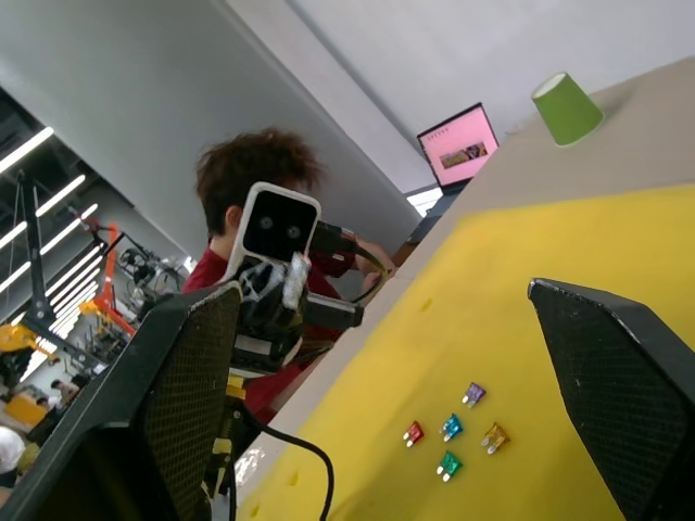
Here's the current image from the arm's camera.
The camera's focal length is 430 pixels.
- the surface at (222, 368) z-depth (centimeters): 9
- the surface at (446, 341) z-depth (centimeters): 44
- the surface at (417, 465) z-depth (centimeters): 35
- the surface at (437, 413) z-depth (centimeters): 38
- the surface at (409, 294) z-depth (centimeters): 59
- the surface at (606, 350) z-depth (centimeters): 7
